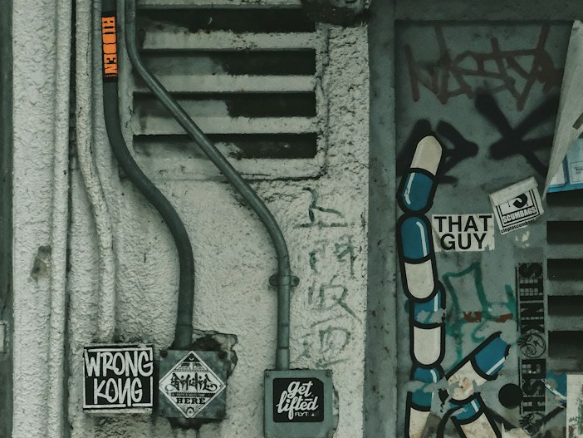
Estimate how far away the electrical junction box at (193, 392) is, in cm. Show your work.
Opposite edges: (193, 349), (193, 427)
Actual size ≈ 24.2 cm
Size in pixels = 427 - 349 = 78 px
Focal length ≈ 1240 px
Depth = focal length · actual size / size in pixels = 1240 · 24.2 / 78 = 384.7 cm
